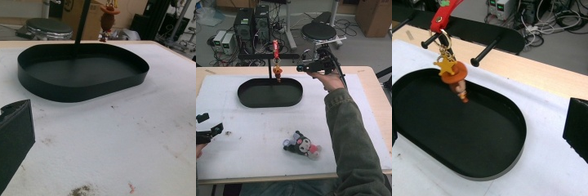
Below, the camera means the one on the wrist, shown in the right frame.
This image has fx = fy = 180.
Question: What's the depth to the black rack located at (488, 28) (inches)? Use a full sentence.
Answer: The black rack located at (488, 28) has a depth from the camera of 6.7in.

Question: depth of the spot at (408, 179)
Answer in inches. Use a full sentence.
Answer: From the viewpoint of this photo, the spot at (408, 179) is 11.0in away.

Question: Say the depth of the spot at (409, 152). Answer in inches. Use a full sentence.
Answer: From where the picture was taken, the spot at (409, 152) is about 12.1in away.

Question: please estimate depth for the spot at (540, 26)
Answer in inches. Use a full sentence.
Answer: From the lens, the spot at (540, 26) is about 57.6in away.

Question: Distance from the spot at (540, 26) to the black rack located at (488, 28) (inches)? Use a full sentence.
Answer: distance from the black rack located at (488, 28) to the spot at (540, 26) is roughly 56.6in

Question: Is the spot at (516, 145) nearer than 30in to the camera or not? Reply YES or NO.
Answer: YES

Question: Estimate depth: the spot at (423, 185). Answer in inches. Use a full sentence.
Answer: Measured from the camera, the spot at (423, 185) is 10.7in away.

Question: which is nearer, the spot at (466, 53) or the spot at (437, 117)
Use a full sentence.
Answer: Of the spot at (466, 53) and the spot at (437, 117), the shallower in depth is the spot at (437, 117).

